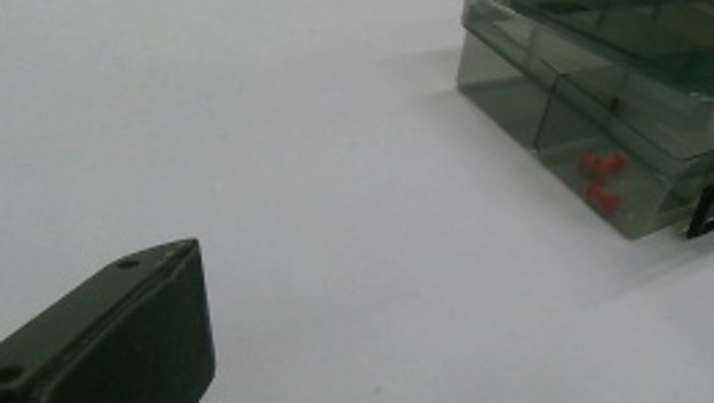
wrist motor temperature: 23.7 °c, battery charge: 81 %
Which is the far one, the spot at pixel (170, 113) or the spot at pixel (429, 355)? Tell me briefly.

The spot at pixel (170, 113).

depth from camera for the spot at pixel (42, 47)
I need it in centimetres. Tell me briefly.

Around 29.4 centimetres.

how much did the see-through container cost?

i can't tell its price from a photo.

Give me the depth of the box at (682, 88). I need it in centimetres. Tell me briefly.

Around 19.8 centimetres.

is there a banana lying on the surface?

no, no banana there

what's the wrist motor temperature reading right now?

the wrist motor temperature is 23.7 °c.

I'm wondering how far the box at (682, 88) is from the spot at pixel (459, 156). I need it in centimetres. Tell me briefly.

Roughly 9.6 centimetres.

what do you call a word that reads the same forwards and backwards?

a palindrome

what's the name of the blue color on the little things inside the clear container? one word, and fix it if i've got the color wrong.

red

